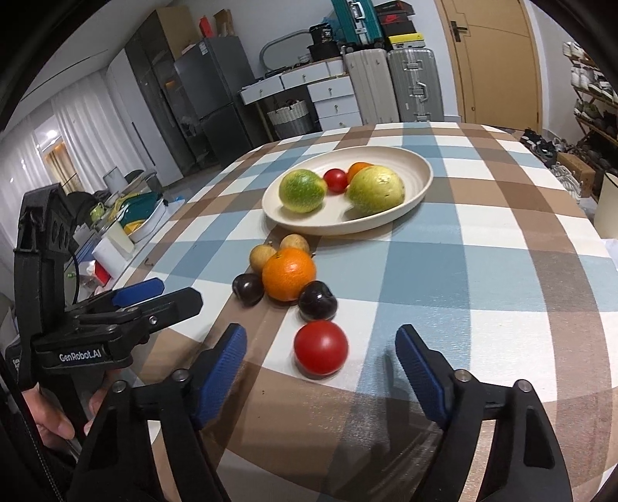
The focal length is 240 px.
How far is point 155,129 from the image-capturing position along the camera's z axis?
2.39m

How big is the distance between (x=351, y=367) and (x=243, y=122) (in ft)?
8.52

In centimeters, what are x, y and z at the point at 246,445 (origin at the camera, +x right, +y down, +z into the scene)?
(-5.0, 12.0, 12.1)

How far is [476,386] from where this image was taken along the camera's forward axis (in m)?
0.06

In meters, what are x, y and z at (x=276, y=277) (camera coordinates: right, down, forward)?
(-0.034, 0.008, 0.183)

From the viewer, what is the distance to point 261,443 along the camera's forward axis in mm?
121

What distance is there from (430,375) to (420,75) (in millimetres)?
2229

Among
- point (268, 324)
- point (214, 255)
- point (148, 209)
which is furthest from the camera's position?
point (148, 209)

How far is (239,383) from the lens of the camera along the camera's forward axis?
0.516 feet

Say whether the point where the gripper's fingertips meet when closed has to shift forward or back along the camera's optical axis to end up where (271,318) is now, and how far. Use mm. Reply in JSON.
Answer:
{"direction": "forward", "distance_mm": 65}

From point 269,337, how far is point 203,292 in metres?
0.11

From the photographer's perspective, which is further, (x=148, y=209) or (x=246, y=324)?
(x=148, y=209)

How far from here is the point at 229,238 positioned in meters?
0.31

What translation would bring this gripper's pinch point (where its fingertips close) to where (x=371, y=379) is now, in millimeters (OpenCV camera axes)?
(32, 35, 8)

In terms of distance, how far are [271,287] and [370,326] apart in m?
0.08

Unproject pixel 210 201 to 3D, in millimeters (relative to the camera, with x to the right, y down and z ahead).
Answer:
(-227, -136, 442)

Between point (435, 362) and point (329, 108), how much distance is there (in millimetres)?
2278

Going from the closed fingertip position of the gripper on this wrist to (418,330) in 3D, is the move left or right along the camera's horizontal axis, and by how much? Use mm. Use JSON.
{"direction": "right", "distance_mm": 67}

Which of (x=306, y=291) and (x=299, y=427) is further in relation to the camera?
(x=306, y=291)

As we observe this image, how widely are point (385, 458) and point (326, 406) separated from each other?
51 mm

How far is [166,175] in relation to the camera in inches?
116.93

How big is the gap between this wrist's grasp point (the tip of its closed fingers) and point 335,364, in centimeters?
2.4

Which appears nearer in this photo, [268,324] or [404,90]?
[268,324]

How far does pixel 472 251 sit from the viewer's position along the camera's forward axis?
0.596ft

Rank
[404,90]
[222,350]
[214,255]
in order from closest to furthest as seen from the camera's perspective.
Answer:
[222,350] → [214,255] → [404,90]

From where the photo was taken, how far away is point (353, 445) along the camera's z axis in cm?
10.9

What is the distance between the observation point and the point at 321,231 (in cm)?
22.3
